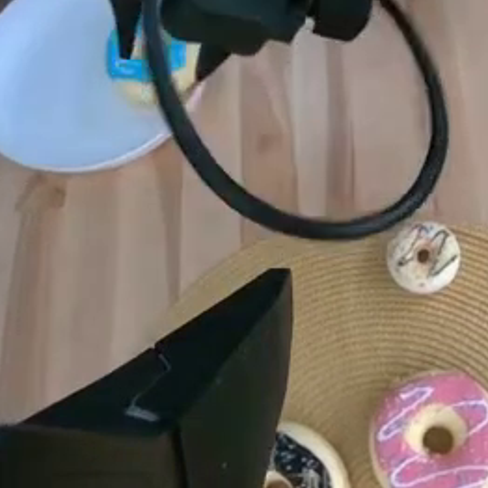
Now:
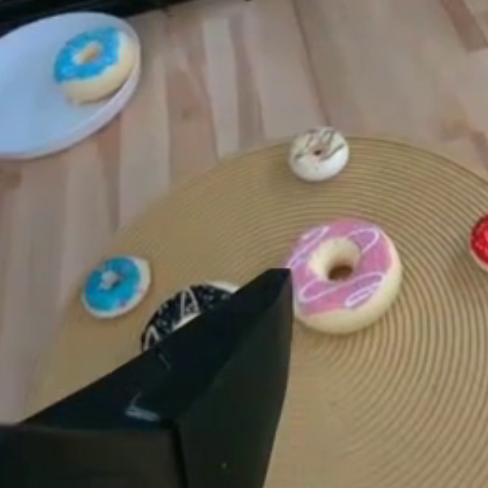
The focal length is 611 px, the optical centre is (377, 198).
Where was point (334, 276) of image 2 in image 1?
[429, 444]
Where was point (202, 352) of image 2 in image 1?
on the gripper
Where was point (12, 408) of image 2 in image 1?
out of view
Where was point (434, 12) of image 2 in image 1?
out of view
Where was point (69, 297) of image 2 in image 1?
hidden
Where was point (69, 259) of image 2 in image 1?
[122, 330]
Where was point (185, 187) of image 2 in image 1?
[259, 257]
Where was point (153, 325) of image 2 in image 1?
hidden
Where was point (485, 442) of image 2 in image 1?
out of view
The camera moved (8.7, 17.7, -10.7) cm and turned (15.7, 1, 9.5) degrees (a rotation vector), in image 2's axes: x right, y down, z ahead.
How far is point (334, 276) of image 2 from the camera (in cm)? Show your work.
In image 1: (429, 444)
Lens distortion: small
Corrected for the turn = (429, 444) rotated by (-15.7, -1, -9.5) degrees = (488, 653)
Shift in y = 653 - 276 = 377 px
Pixels from centre = 653 - 198 = 455 px
Depth = (focal length * move down - pixels from centre * move ahead) / shift = (611 * 17.7 - 455 * (-10.7)) / 377 = (10814.7 - (-4868.5)) / 377 = 15683.2 / 377 = 41.6 cm
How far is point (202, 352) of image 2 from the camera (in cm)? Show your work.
In image 1: it moves with the camera, so can't triangulate
Depth by eye ≈ 7.3 cm
